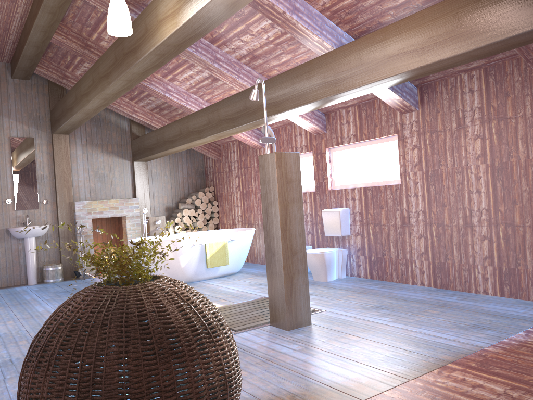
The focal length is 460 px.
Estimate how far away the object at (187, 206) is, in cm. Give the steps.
Opposite edges: (178, 205), (195, 206)
Real span ≈ 32.6 cm
Apparent span = √((195 - 178)² + (206 - 205)²) = 17 px
Depth = focal length × real span / apparent span = 460 × 32.6 / 17 = 882.1 cm
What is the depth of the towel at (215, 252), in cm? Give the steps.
Opposite edges: (217, 241), (217, 266)
Real span ≈ 35.3 cm
Apparent span = 266 - 241 = 25 px
Depth = focal length × real span / apparent span = 460 × 35.3 / 25 = 649.5 cm
